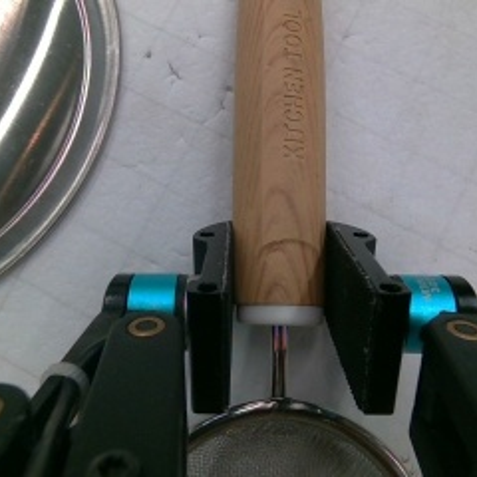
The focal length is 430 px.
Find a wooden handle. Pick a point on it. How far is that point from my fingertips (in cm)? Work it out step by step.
Where the fingertips would meet: pixel (275, 267), depth ≈ 11.4 cm
Wooden handle: pixel (281, 120), depth ≈ 9.0 cm
Ahead = object depth - fingertip depth = 9.0 - 11.4 = -2.4 cm
Right of the fingertips ≈ -0.1 cm
Down from the fingertips ≈ -3.2 cm
Straight-line distance = sqrt(ahead^2 + right^2 + down^2) = sqrt((-2.4)^2 + (-0.1)^2 + (-3.2)^2) = 4.0 cm
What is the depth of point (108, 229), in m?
0.12
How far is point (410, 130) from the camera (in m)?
0.12
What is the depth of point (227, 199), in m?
0.12
